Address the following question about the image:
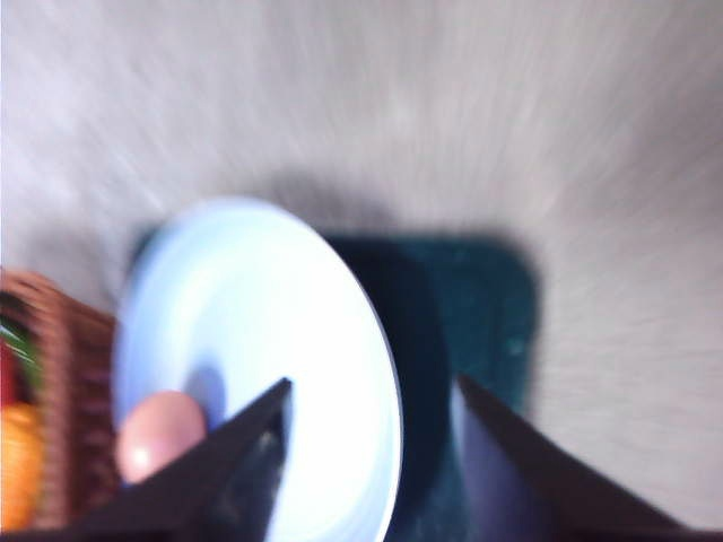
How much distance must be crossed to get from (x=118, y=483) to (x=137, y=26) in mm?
311

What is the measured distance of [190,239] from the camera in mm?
272

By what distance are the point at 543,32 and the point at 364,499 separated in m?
0.207

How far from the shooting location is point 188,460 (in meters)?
0.083

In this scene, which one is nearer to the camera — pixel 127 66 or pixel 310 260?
pixel 310 260

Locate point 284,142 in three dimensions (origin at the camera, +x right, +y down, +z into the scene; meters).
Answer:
(-0.046, -0.067, 0.271)

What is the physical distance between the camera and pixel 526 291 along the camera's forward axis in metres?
0.197

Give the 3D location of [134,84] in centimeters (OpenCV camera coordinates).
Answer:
(-15.9, -12.5, 34.6)

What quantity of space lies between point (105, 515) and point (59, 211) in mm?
404

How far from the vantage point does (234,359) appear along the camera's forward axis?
11.20 inches

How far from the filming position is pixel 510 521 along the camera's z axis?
0.280 feet

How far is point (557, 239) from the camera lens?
7.67 inches

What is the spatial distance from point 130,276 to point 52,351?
71 mm

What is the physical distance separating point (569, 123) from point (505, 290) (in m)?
0.067

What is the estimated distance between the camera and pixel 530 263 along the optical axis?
0.658ft

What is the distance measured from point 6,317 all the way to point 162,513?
0.365 metres

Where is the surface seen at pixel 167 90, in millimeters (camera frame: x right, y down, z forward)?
(-129, -114, 326)

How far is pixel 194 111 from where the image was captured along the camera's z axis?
312mm

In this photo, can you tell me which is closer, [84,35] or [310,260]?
[310,260]

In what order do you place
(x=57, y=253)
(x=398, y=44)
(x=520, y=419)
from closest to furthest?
(x=520, y=419) → (x=398, y=44) → (x=57, y=253)

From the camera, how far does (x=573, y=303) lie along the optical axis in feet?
0.630

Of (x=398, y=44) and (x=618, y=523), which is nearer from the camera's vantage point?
(x=618, y=523)

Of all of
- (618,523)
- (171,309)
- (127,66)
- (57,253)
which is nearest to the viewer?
(618,523)
